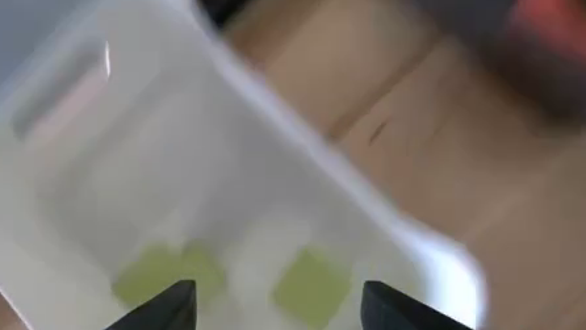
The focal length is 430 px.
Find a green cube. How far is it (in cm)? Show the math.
Pixel: (313, 285)
Endpoints: (293, 317), (330, 261)
Size in the image = √((330 − 293)² + (317 − 261)²) = 67 px
Real size ≈ 3.2 cm
Distance = focal length × real size / size in the image = 430 × 3.2 / 67 = 20.5 cm
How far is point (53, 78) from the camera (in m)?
0.190
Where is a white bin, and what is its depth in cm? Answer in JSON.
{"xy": [137, 150], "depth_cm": 24.6}
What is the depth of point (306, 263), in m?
0.200
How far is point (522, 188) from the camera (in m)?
0.219
